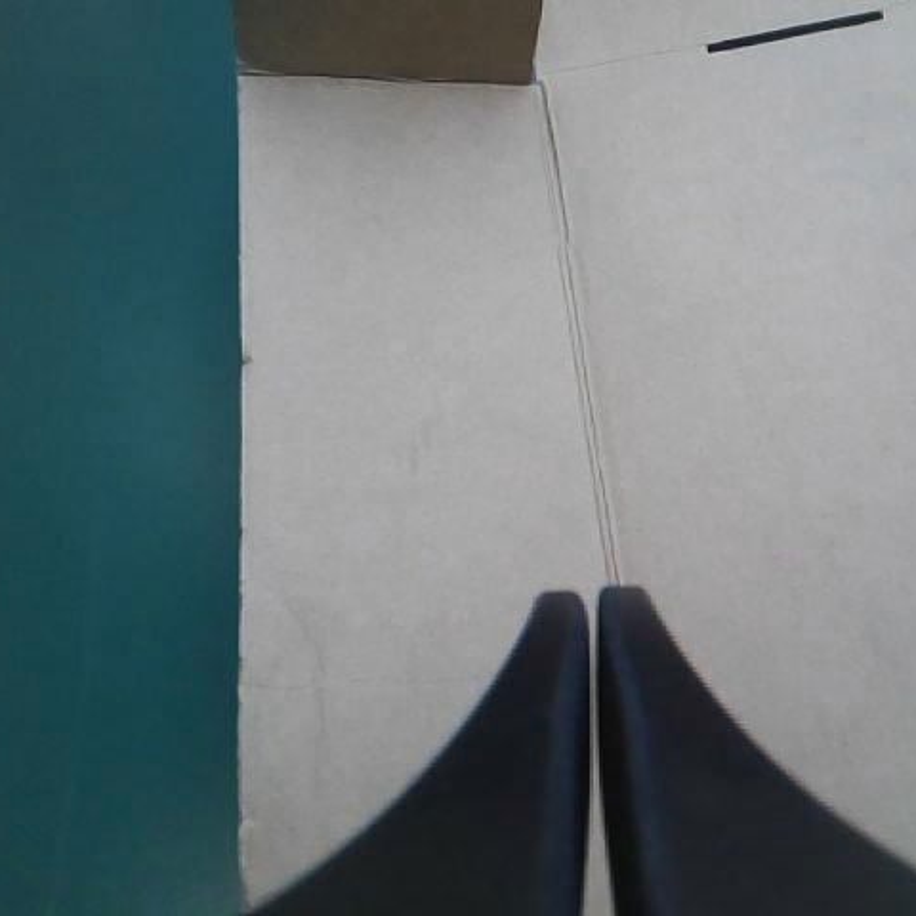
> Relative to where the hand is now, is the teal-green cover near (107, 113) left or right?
I'd say left.
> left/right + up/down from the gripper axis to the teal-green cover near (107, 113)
Go 173 mm to the left and 50 mm up.
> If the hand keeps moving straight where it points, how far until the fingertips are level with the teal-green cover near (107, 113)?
Estimated 266 mm.
